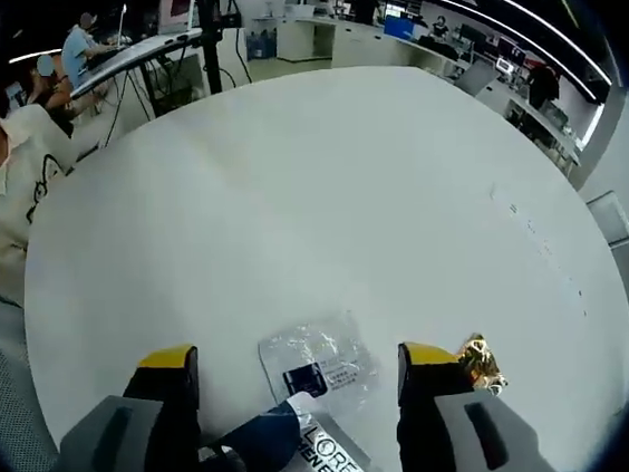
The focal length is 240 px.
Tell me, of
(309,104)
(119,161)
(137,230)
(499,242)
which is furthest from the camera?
(309,104)

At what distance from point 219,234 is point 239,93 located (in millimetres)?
314

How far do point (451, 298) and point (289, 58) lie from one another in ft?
12.047

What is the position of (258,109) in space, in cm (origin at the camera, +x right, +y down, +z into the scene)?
(-8.1, -19.1, 31.2)

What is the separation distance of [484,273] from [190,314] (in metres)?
0.256

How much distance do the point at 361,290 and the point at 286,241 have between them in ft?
0.227

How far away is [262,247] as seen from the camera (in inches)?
7.08

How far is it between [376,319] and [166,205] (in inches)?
8.31

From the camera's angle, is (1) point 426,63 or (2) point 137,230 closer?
(2) point 137,230

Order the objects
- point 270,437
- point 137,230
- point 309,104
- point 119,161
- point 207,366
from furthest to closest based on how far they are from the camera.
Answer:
point 309,104
point 119,161
point 137,230
point 207,366
point 270,437

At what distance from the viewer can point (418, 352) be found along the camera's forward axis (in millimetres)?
91

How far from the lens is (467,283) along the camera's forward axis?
17.5cm

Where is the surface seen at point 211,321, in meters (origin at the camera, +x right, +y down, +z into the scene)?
(-0.070, 0.058, 0.142)

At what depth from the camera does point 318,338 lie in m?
0.144

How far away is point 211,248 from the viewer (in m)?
0.175

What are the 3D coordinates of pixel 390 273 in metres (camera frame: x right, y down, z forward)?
(0.060, 0.029, 0.176)

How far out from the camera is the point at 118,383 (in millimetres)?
101

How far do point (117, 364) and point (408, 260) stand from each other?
24.7 centimetres

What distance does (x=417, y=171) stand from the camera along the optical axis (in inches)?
10.05

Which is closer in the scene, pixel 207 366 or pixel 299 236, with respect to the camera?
pixel 207 366

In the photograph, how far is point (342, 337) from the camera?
0.476 feet

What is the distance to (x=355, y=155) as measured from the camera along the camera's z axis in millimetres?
257

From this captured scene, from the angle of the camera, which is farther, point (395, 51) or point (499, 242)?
point (395, 51)
